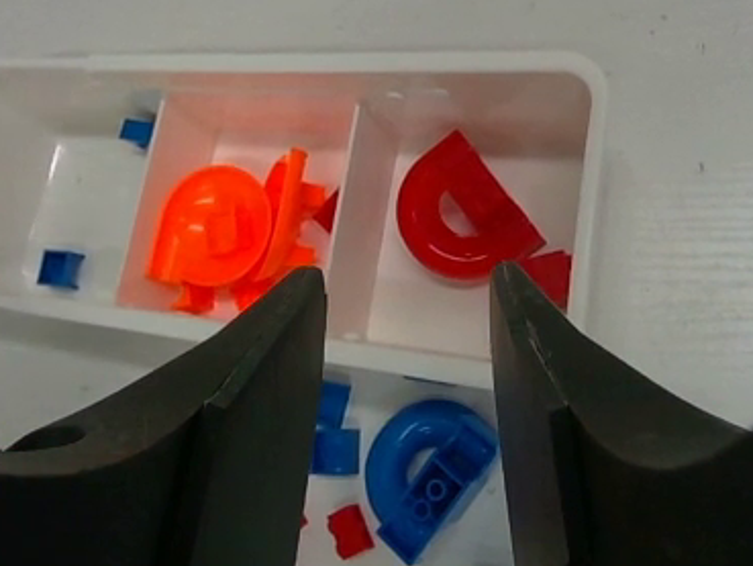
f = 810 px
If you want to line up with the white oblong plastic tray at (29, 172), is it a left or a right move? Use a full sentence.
Aligning the TCP with the white oblong plastic tray at (29, 172) requires a shift to the left.
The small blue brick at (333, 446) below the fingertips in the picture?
Yes.
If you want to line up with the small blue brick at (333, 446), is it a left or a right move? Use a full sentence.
Aligning the TCP with the small blue brick at (333, 446) requires a shift to the left.
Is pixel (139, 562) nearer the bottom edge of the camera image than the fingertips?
Yes.
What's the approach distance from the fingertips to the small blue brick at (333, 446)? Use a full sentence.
Along the gripper's pointing direction, the small blue brick at (333, 446) lies ahead of the fingertips by 3.0 centimeters.
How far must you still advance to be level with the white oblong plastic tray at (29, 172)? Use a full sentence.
Along where the gripper points, the separation between its tips and the white oblong plastic tray at (29, 172) is 16.2 centimeters.
